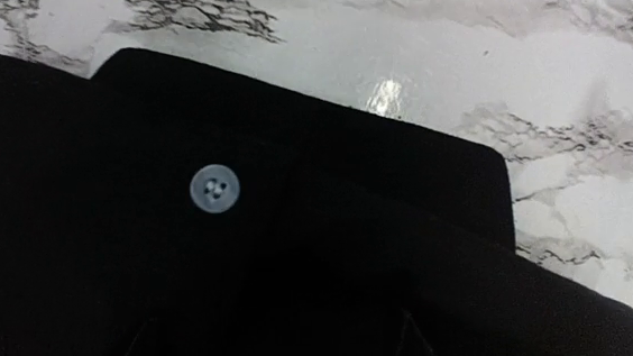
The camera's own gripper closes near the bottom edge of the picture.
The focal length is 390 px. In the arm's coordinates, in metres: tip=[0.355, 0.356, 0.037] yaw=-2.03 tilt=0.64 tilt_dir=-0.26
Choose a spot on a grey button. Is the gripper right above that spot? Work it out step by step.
Grey button: pixel (213, 188)
Spot straight below the gripper: (276, 324)
Error right in the image ~ -0.018 m
Error up in the image ~ 0.041 m
Image right, in the arm's axes = (cos(yaw), sin(yaw)) = (cos(-2.03), sin(-2.03)) = (-0.443, -0.896)
Image up, in the arm's axes = (-sin(yaw), cos(yaw)) = (0.896, -0.443)
Move = error right * image right + error up * image up = -0.018 * (-0.443, -0.896) + 0.041 * (0.896, -0.443) = (0.045, -0.002) m
Target = tip + move = (0.355, 0.356) + (0.045, -0.002) = (0.400, 0.354) m
Distance to move = sqrt(0.045**2 + (-0.002)**2) = 0.045 m
Lined up (within 0.02 m)? 0.045 >= 0.02, so no
